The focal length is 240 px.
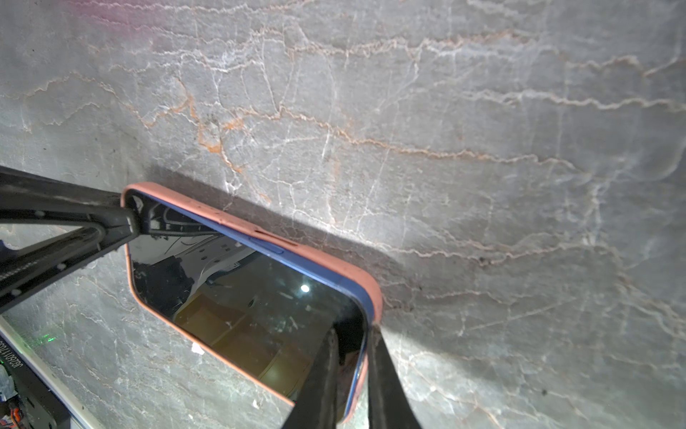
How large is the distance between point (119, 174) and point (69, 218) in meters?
0.05

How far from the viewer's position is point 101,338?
19.6cm

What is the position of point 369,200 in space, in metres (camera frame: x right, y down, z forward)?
(0.007, -0.002, 0.097)

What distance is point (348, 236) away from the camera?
10.3 centimetres

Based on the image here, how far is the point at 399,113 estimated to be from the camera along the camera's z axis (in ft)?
0.29

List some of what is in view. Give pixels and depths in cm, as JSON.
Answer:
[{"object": "salmon phone case", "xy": [336, 267], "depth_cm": 9.7}]

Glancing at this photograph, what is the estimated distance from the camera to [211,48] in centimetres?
11.0

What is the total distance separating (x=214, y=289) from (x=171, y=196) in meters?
0.05

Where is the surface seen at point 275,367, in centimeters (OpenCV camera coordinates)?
(-3.6, 7.2, 11.5)

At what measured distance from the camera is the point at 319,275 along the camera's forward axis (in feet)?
0.30

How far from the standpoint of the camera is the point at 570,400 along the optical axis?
0.280ft

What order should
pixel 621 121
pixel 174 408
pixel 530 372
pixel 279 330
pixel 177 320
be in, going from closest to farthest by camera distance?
1. pixel 621 121
2. pixel 530 372
3. pixel 279 330
4. pixel 177 320
5. pixel 174 408

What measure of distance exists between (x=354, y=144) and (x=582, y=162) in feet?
0.24

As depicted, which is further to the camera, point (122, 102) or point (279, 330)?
point (122, 102)

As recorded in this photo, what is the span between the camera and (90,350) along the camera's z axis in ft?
0.68

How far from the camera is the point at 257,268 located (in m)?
0.11

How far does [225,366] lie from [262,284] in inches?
3.19

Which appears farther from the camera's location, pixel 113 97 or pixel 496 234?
pixel 113 97
